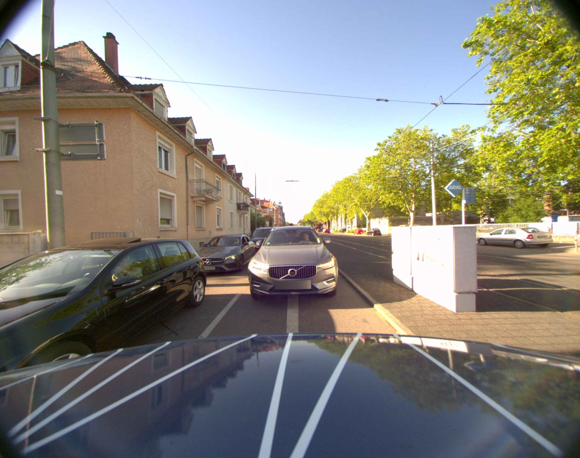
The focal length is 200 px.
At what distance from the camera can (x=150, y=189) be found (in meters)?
10.4

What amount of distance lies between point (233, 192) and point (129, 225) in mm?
16464

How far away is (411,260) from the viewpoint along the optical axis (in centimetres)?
439

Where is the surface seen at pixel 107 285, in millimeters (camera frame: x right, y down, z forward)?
(-2685, 794, 2982)

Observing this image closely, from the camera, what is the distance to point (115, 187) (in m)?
9.21

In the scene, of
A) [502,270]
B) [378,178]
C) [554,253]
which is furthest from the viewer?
[378,178]

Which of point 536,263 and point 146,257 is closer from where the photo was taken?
point 146,257

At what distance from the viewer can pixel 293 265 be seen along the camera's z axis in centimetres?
397

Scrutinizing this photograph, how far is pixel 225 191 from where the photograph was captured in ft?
73.0

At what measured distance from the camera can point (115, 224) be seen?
9.25m

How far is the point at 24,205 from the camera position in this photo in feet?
30.3

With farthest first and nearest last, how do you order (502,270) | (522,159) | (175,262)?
(522,159) → (502,270) → (175,262)

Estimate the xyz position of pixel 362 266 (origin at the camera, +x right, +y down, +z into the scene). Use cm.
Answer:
(280, 140, 802)

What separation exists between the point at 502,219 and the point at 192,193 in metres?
34.7

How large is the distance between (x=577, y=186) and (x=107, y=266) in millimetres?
70186

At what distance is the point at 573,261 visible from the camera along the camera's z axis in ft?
28.3

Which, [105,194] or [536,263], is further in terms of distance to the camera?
[105,194]

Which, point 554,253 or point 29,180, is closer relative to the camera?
point 29,180

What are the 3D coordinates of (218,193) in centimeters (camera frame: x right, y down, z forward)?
(-615, -318, 1725)

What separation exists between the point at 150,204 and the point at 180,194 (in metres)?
2.90

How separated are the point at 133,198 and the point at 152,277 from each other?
27.4ft

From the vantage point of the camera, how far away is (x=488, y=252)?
38.7 ft

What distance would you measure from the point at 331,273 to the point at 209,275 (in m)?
4.55
